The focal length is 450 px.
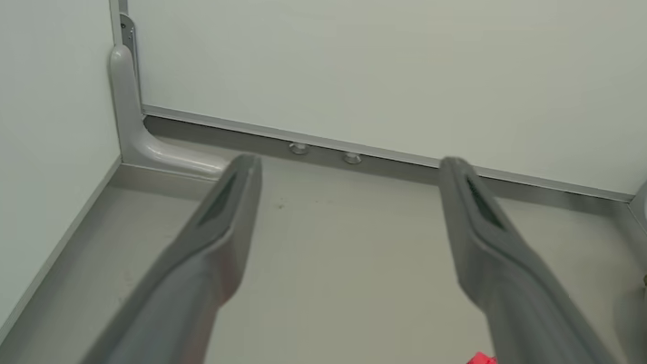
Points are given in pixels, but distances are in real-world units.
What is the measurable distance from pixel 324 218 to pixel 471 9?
0.370 metres

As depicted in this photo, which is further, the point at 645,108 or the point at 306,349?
the point at 645,108

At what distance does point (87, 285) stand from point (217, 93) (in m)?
0.312

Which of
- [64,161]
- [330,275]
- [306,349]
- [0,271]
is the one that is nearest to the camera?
[0,271]

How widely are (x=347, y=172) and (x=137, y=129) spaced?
0.355 metres

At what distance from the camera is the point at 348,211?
28.52 inches

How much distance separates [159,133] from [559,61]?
633 millimetres

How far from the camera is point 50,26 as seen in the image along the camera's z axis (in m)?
0.388

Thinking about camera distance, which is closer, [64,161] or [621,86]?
[64,161]

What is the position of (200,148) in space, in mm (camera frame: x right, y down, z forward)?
(-204, -57, 754)

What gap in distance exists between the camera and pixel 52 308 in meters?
0.523

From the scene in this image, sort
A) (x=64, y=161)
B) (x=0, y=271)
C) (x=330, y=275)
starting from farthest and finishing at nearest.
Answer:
(x=330, y=275) → (x=64, y=161) → (x=0, y=271)

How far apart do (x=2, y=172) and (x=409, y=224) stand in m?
0.546

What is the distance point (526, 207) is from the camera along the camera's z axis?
2.646 feet

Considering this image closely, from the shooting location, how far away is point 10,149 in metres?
0.375

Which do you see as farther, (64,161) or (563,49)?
(563,49)

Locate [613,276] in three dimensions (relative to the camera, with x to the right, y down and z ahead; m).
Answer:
(0.475, 0.155, 0.722)

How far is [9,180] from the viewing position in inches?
15.07

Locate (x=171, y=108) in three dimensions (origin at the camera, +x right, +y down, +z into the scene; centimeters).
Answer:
(-23.6, -11.5, 69.6)

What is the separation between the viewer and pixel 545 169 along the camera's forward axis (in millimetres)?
752

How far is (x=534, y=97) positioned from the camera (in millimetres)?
662

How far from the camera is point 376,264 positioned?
25.92 inches

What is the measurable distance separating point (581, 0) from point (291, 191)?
0.498 m
